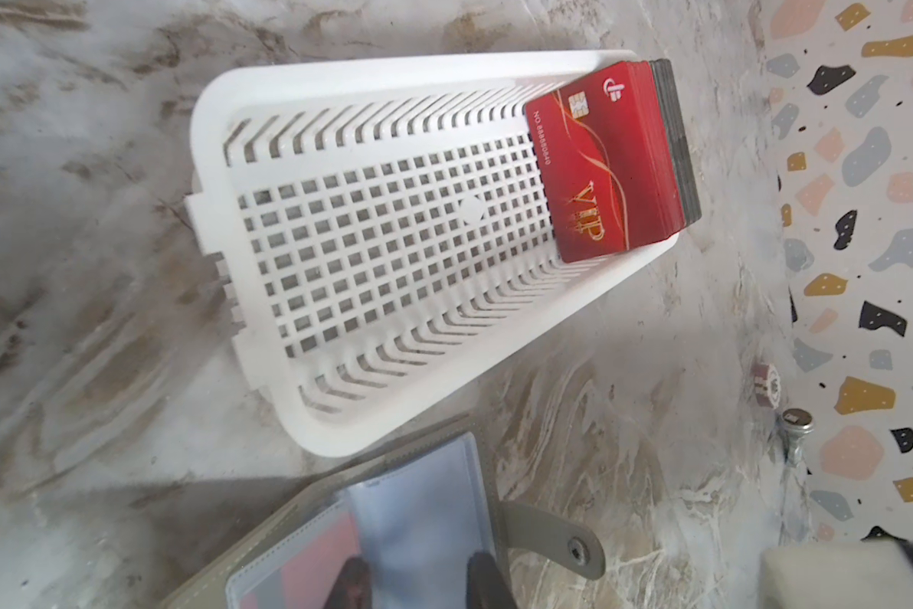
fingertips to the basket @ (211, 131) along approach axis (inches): 3
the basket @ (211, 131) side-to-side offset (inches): left by 2
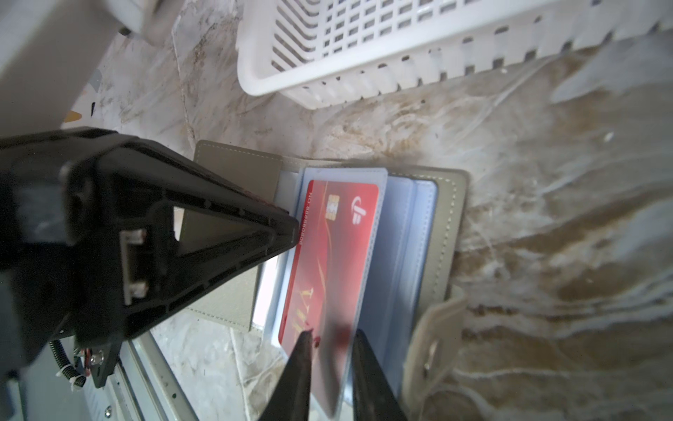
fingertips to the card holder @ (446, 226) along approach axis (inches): 1
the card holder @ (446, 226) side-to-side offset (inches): right by 2
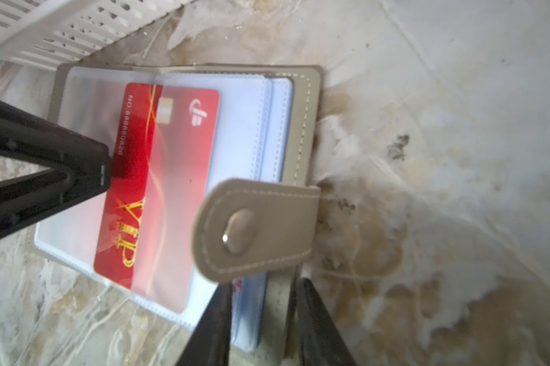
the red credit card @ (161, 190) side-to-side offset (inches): left by 2
